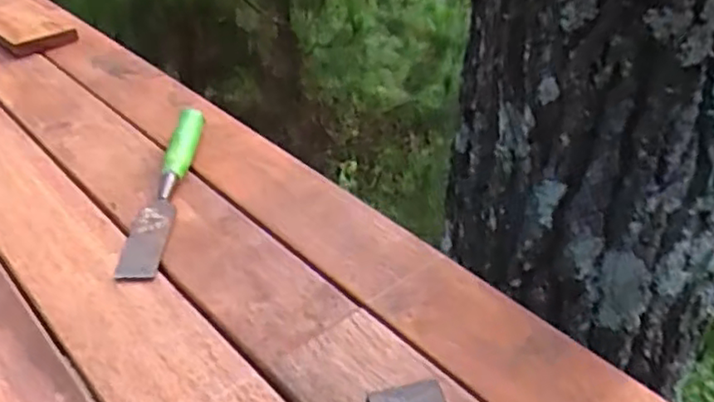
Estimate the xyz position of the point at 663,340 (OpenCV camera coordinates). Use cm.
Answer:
(33.6, 15.3, 71.8)

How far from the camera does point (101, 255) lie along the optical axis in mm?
540

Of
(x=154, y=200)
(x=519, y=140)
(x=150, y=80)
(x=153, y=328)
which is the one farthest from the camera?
(x=150, y=80)

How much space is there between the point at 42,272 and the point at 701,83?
567 mm

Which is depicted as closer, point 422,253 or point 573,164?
point 422,253

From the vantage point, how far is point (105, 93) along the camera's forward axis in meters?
0.780

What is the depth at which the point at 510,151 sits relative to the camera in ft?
2.174

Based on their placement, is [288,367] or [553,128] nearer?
[288,367]

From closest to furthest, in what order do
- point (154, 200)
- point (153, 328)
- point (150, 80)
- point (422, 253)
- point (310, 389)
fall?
1. point (310, 389)
2. point (153, 328)
3. point (422, 253)
4. point (154, 200)
5. point (150, 80)

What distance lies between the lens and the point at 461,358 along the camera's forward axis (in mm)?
450

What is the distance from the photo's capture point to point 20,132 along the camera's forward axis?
0.718m

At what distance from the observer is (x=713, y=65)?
1.784ft

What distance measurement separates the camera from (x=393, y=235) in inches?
21.65

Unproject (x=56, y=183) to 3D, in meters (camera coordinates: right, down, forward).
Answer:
(-0.290, -0.017, 0.632)

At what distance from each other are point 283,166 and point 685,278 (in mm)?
432

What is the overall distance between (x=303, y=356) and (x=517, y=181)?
0.328 metres

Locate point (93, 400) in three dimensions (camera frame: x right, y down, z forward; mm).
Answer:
(-171, 130, 425)

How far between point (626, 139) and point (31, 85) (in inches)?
27.22

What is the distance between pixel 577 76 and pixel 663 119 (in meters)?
0.081

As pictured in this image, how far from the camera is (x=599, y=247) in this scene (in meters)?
0.658

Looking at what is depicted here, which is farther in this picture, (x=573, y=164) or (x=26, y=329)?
(x=573, y=164)

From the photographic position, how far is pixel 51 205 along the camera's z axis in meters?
0.599

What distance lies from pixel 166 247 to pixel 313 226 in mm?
124
